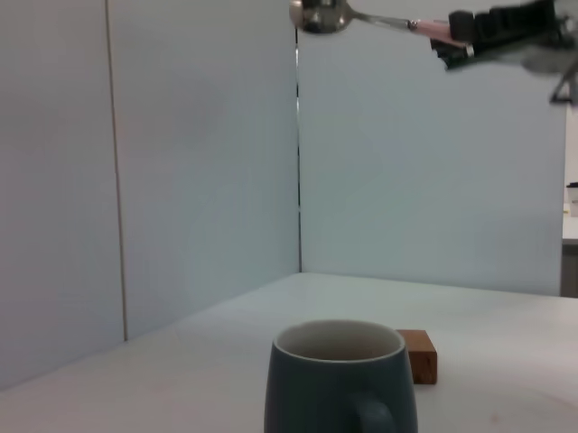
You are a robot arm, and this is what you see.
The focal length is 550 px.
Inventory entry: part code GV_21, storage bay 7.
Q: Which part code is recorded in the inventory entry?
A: Part code GV_21
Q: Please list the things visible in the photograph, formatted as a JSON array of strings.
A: ["dark mug", "brown block", "metal spoon-like utensil", "black gripper", "white tabletop", "pale panels"]
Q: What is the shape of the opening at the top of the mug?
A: The opening of the mug is round.
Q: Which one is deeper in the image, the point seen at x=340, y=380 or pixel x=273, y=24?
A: pixel x=273, y=24
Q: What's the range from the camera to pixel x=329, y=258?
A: roughly 92.6 centimeters
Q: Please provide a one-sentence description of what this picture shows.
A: A dark mug stands on a white surface in front of a small brown block, with pale panels behind them and a black robotic gripper holding a metal spoon or ladle-like utensil above.
